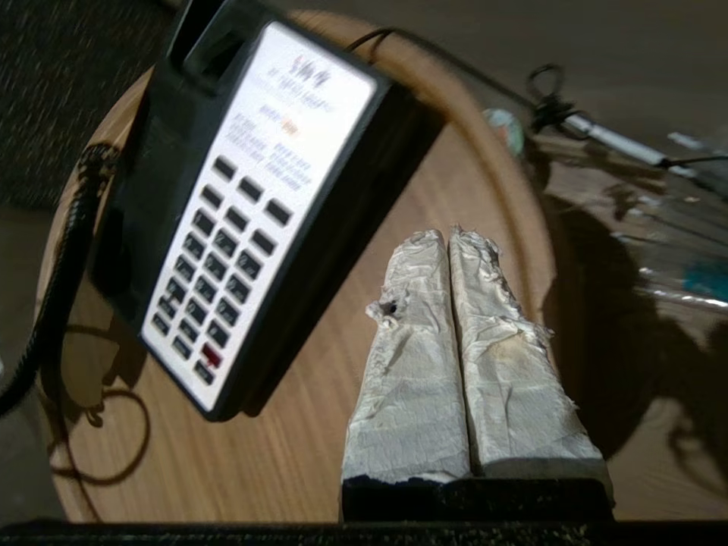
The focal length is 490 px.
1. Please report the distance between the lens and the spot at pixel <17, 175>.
52.3 centimetres
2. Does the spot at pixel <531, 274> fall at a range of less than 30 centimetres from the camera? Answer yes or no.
Yes
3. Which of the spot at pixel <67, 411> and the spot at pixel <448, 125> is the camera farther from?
The spot at pixel <67, 411>
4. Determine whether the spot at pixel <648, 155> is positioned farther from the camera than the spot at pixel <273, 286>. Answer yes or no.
Yes
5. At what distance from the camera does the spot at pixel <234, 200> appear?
25.8 centimetres
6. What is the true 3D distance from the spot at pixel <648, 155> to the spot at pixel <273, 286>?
46.8 centimetres
